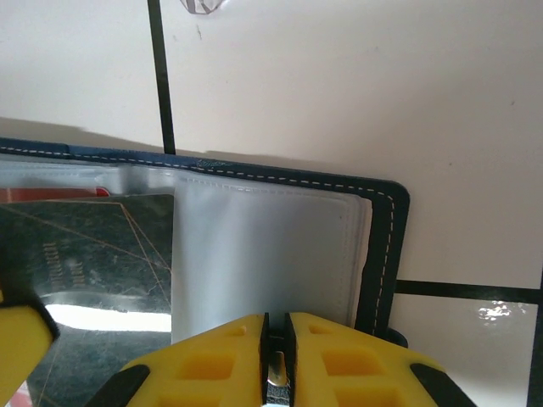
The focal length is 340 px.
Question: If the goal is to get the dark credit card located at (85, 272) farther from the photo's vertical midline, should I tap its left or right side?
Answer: right

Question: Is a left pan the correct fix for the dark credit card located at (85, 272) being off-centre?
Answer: yes

